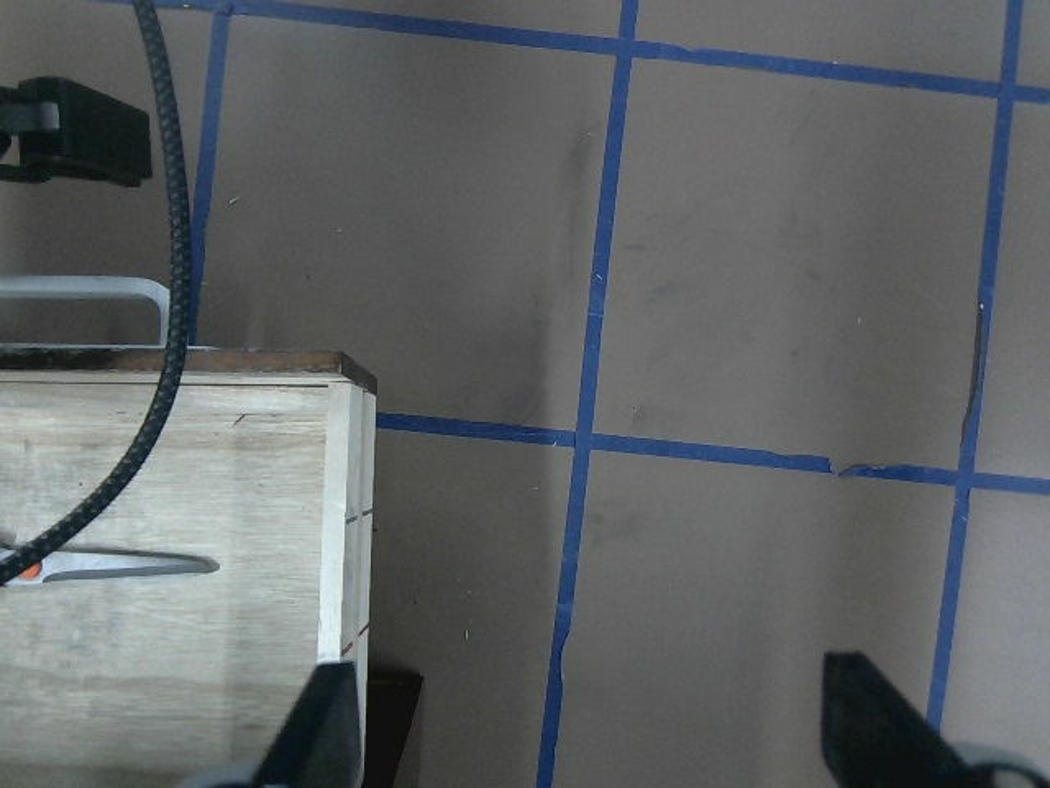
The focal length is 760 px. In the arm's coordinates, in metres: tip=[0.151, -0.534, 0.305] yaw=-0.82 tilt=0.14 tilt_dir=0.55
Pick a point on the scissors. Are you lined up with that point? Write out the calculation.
Scissors: pixel (68, 565)
Going straight down, the gripper lands at: (539, 507)
Error right in the picture ≈ -0.218 m
Error up in the picture ≈ -0.008 m
Picture right, in the arm's axes = (cos(yaw), sin(yaw)) = (cos(-0.82), sin(-0.82)) = (0.682, -0.731)
Picture up, in the arm's axes = (-sin(yaw), cos(yaw)) = (0.731, 0.682)
Move = error right × picture right + error up × picture up = -0.218 × (0.682, -0.731) + (-0.008) × (0.731, 0.682) = (-0.155, 0.154) m
New position = tip + move = (0.151, -0.534) + (-0.155, 0.154) = (-0.004, -0.380) m
Distance to move = √((-0.155)² + 0.154²) = 0.218 m
Lined up (within 0.02 m)? 0.218 ≥ 0.02, so no
